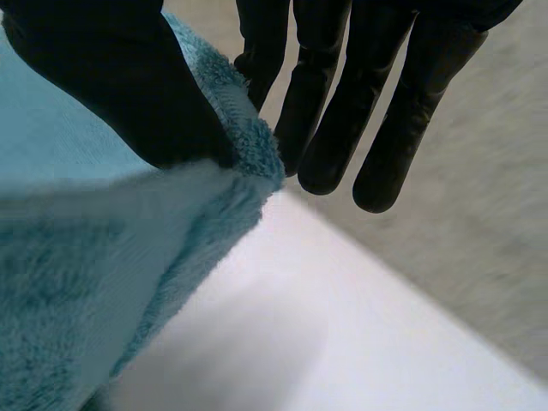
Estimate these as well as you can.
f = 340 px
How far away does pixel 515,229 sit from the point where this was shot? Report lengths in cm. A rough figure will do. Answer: 55cm.
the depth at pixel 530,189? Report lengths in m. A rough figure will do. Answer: 0.53m.
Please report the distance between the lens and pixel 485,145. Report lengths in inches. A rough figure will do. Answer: 22in.
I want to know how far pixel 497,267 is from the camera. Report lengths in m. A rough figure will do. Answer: 0.57m.
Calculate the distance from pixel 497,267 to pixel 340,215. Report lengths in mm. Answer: 283mm.
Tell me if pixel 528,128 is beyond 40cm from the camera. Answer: Yes.
